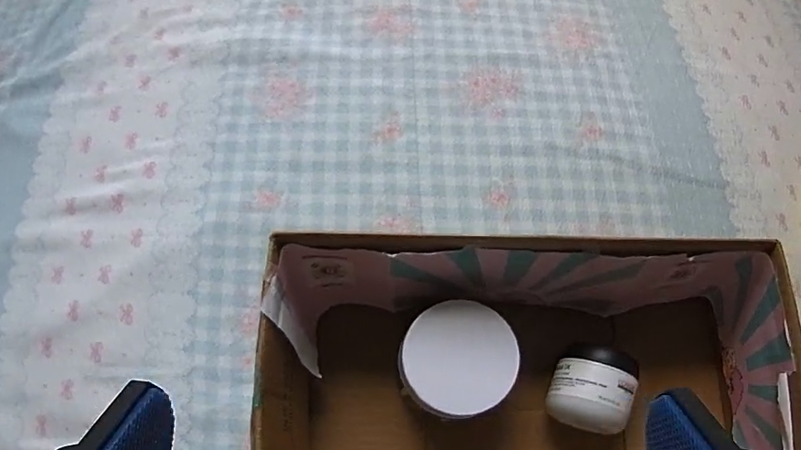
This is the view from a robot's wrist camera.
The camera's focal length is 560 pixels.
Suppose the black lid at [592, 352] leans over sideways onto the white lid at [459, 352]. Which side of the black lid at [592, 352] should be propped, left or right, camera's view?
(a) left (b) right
a
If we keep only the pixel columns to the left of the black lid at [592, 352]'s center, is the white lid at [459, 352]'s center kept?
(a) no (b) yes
b
